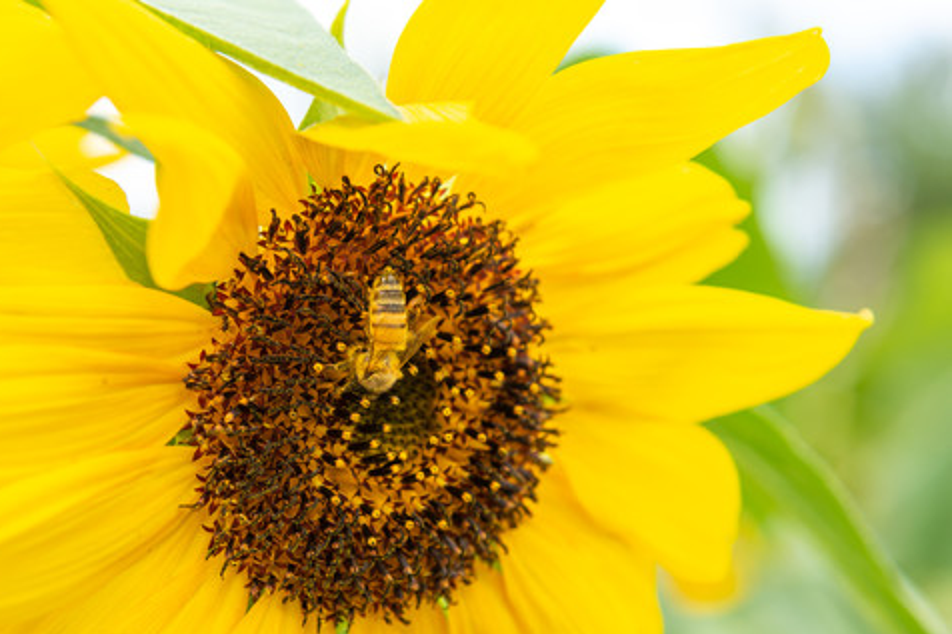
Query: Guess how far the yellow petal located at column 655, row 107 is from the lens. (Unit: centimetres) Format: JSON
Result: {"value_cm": 20.1}
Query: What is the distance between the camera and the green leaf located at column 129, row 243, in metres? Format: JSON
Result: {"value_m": 0.184}
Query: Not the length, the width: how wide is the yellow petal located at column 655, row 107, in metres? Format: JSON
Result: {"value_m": 0.013}
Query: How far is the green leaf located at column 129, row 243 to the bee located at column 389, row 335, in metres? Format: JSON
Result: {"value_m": 0.030}
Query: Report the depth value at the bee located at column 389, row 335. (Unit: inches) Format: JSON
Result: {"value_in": 7.7}
